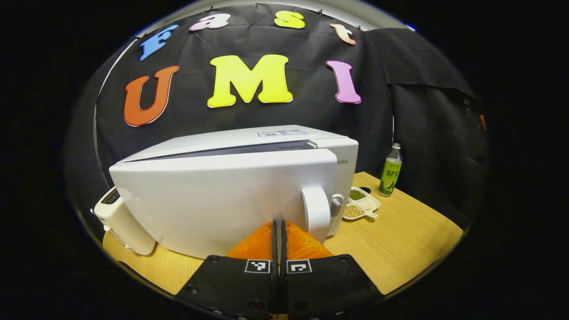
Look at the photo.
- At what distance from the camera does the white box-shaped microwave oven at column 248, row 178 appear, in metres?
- 0.118 m
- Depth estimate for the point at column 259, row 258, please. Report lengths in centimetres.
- 7.3 cm
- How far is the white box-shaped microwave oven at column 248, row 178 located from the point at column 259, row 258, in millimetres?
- 75 mm
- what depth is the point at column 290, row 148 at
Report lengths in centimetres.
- 17.8 cm
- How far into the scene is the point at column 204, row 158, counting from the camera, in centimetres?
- 12.0 cm
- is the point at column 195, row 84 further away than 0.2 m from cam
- yep
